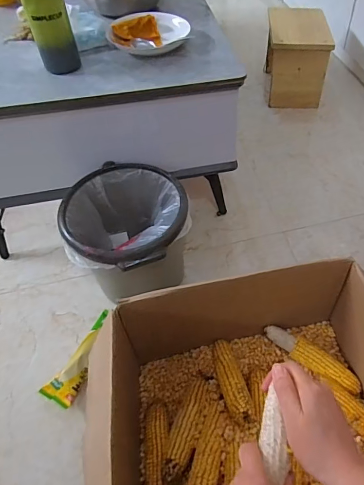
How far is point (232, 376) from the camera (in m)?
0.75
